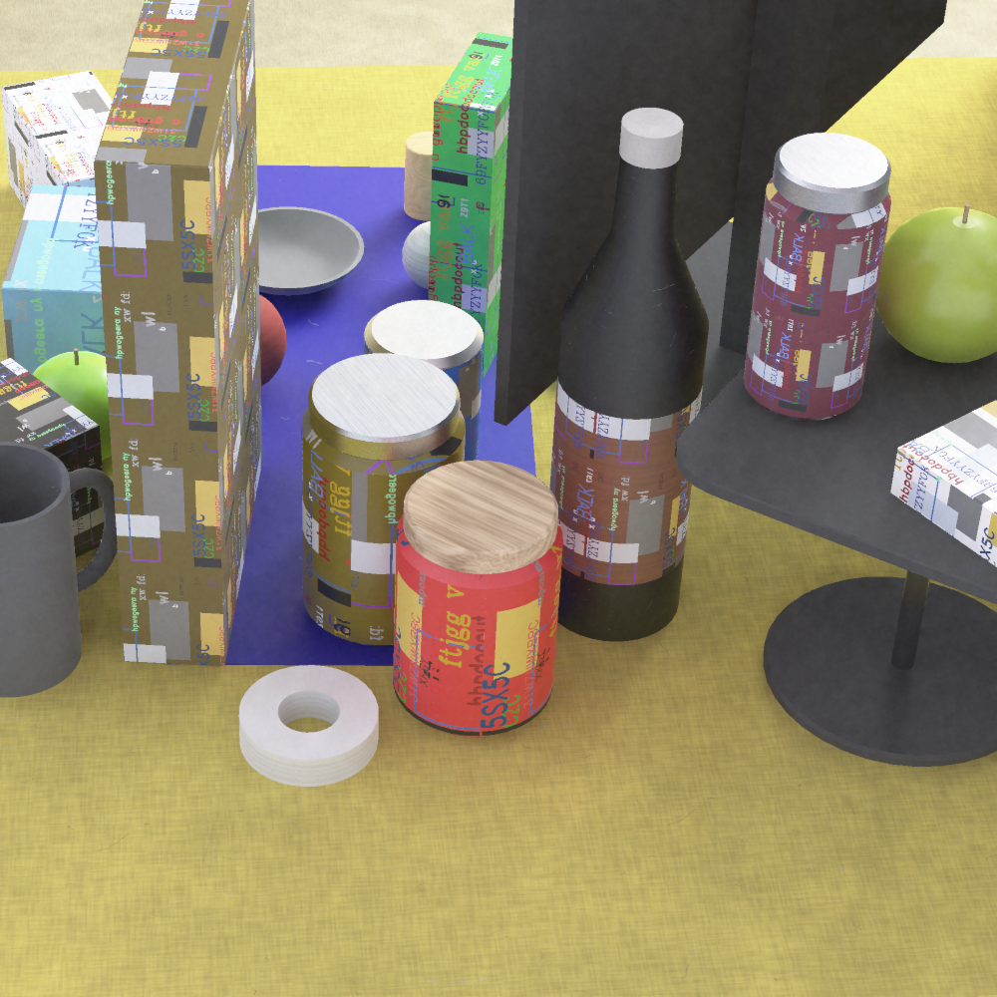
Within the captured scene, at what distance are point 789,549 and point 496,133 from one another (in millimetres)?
294

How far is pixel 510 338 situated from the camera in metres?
1.371

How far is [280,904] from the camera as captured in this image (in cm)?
126.2

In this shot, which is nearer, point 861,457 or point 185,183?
point 185,183

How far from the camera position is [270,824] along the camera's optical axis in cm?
130.5

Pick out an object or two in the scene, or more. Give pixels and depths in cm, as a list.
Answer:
- bottle (628, 402): 132.7 cm
- jar (368, 482): 133.8 cm

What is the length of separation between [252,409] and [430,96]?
502 mm

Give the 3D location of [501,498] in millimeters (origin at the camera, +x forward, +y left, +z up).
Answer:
(1318, -2, 0)

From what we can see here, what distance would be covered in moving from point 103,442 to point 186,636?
172 millimetres

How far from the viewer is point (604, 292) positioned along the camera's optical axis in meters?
1.309

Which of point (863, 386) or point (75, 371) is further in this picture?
point (75, 371)

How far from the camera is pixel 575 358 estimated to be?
1329mm

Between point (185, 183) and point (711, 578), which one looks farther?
point (711, 578)

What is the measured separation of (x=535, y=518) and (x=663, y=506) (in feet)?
0.321

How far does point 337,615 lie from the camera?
55.14 inches

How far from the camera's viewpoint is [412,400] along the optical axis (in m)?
1.353

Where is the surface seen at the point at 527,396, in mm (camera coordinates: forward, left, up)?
(1417, -16, 55)

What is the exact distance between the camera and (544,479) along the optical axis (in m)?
1.539
